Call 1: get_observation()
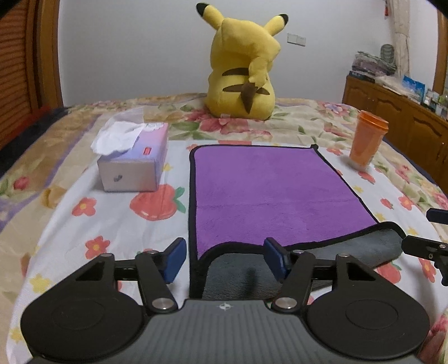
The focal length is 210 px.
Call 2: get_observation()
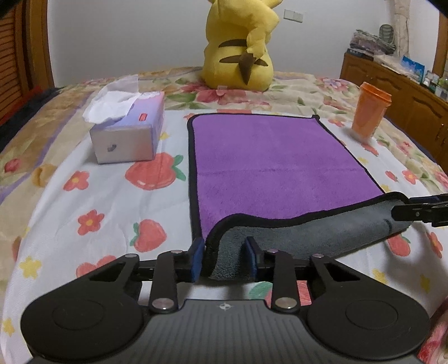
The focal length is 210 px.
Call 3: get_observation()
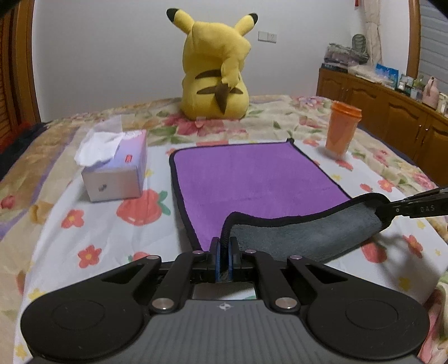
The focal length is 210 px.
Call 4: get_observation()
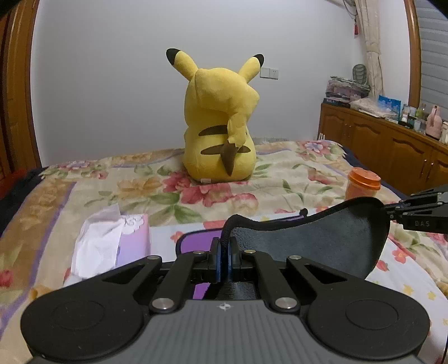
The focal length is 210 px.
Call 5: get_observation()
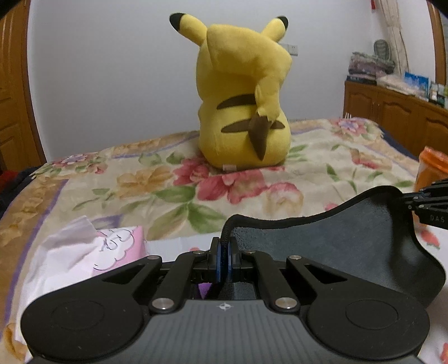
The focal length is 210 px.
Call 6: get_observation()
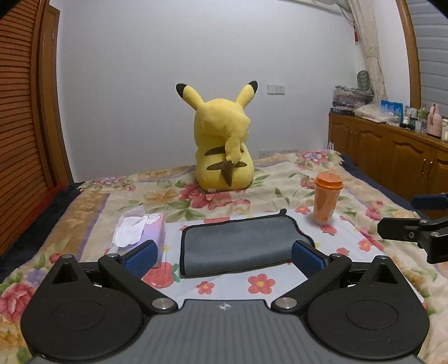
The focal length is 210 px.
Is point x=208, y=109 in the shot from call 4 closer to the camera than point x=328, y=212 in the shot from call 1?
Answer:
nope
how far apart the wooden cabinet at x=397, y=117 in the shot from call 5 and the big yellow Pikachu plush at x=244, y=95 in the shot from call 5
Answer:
132.1 cm
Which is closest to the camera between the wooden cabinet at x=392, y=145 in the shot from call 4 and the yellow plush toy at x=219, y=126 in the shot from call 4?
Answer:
the yellow plush toy
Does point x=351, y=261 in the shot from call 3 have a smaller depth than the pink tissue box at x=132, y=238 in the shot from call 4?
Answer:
yep
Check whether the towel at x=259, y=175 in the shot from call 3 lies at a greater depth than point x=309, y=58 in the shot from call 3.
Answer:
nope
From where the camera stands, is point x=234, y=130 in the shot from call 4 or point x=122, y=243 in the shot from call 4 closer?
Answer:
point x=122, y=243 in the shot from call 4
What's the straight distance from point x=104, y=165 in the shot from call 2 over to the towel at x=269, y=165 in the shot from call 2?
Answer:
23.4 cm
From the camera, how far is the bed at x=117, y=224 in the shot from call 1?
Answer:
23.9 cm
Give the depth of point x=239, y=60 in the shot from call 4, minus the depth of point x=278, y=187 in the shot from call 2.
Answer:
112.3 cm
